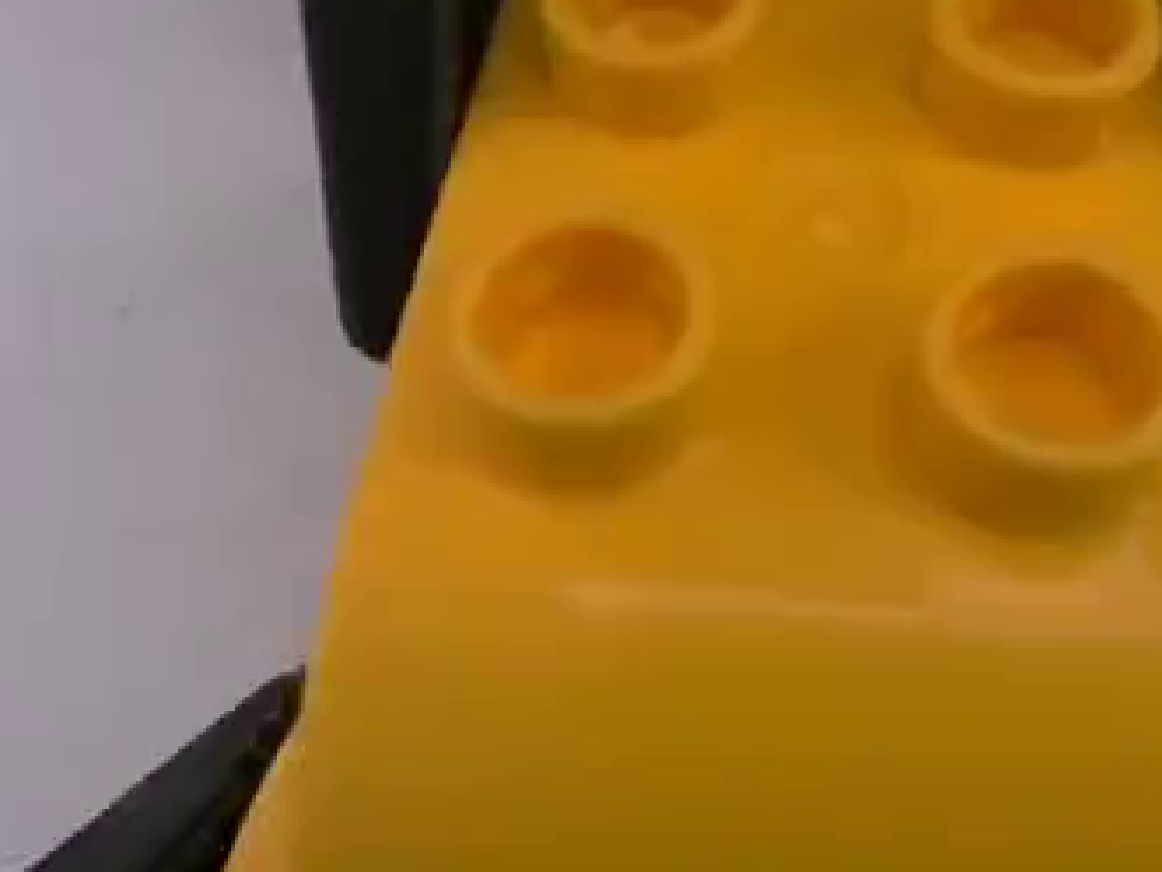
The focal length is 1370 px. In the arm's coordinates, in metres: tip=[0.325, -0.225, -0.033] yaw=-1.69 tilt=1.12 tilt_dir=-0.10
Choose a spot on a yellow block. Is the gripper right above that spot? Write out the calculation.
Yellow block: at (831, 485)
Spot straight below the gripper: (761, 744)
Offset right in the image ~ 0.005 m
Offset up in the image ~ -0.006 m, after correcting for the viewing angle (in raw pixels, the point is above the landing spot)
Image right, in the arm's axes = (cos(yaw), sin(yaw)) = (cos(-1.69), sin(-1.69)) = (-0.119, -0.993)
Image up, in the arm's axes = (-sin(yaw), cos(yaw)) = (0.993, -0.119)
Move = offset right * image right + offset up * image up = 0.005 * (-0.119, -0.993) + (-0.006) * (0.993, -0.119) = (-0.007, -0.004) m
Target = tip + move = (0.325, -0.225) + (-0.007, -0.004) = (0.318, -0.229) m
Distance to move = sqrt((-0.007)**2 + (-0.004)**2) = 0.008 m
Lined up (within 0.02 m)? 0.008 < 0.02, so yes
